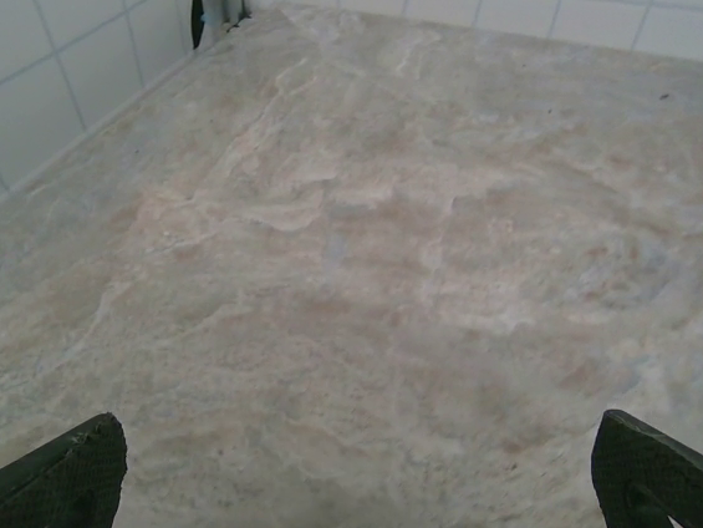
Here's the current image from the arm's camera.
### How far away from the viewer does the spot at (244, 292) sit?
around 22.2cm

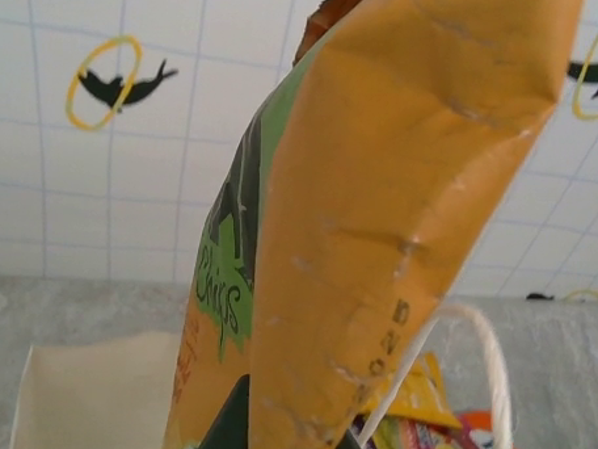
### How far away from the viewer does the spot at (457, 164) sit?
around 6.3cm

